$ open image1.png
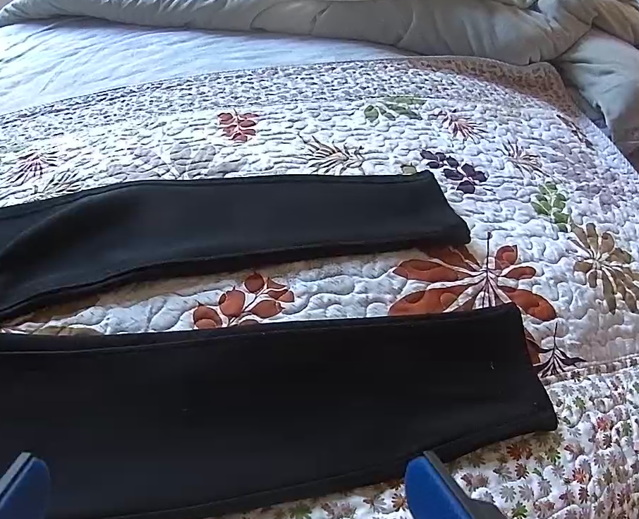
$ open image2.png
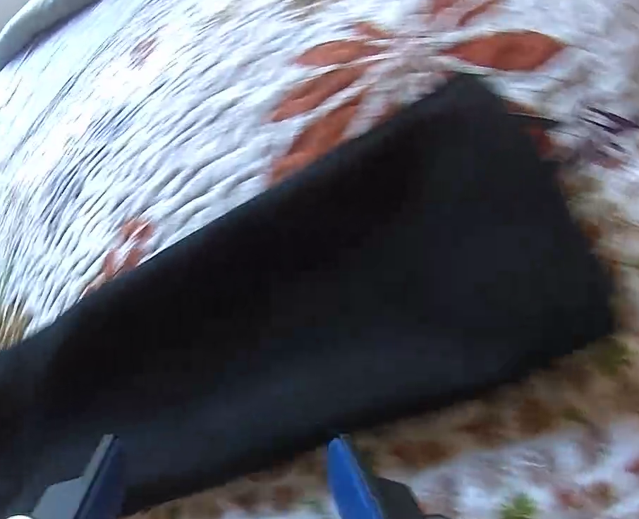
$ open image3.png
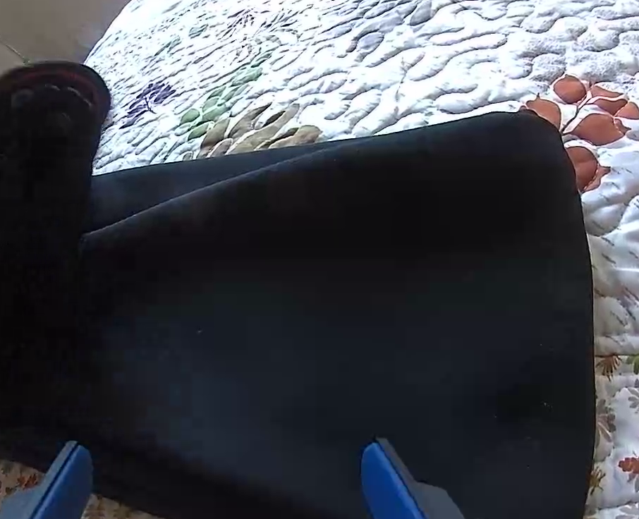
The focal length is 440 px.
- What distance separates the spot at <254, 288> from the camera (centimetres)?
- Roughly 16.0cm
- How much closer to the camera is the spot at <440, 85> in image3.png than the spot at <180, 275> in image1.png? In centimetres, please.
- 13.9cm
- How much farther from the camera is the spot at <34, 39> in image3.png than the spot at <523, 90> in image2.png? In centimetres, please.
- 173.1cm
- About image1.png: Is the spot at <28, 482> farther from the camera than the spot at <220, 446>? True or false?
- False
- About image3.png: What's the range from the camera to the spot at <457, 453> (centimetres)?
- Roughly 10.5cm
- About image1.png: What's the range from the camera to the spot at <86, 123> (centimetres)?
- Roughly 54.7cm
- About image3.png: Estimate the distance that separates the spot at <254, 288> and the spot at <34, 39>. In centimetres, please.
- Roughly 266.7cm
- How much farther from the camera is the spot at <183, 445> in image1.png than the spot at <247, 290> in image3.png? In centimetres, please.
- 7.5cm
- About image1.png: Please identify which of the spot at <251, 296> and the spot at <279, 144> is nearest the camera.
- The spot at <251, 296>
